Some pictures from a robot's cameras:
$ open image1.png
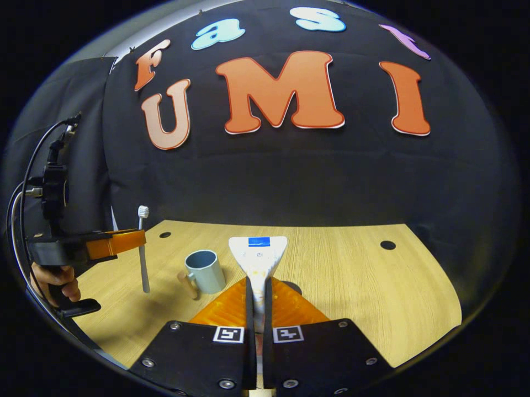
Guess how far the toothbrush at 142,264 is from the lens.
24.1 cm

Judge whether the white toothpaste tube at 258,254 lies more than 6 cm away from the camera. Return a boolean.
true

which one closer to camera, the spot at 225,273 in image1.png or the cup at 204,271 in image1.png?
the cup at 204,271 in image1.png

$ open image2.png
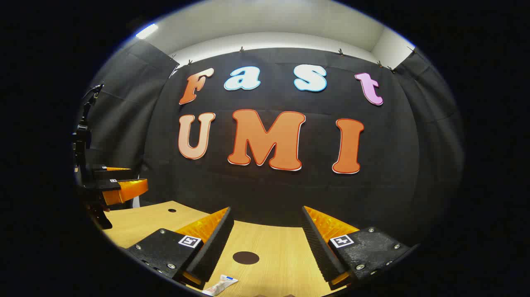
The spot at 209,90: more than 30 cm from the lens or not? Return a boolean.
true

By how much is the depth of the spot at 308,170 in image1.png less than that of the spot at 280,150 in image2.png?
8.5 cm

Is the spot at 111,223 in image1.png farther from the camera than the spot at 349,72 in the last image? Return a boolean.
true

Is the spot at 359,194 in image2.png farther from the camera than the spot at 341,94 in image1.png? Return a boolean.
true

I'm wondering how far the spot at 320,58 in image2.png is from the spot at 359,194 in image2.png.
93.1 cm

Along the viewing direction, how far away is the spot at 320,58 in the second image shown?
56.9 cm

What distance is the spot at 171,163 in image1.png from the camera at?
62.3 cm

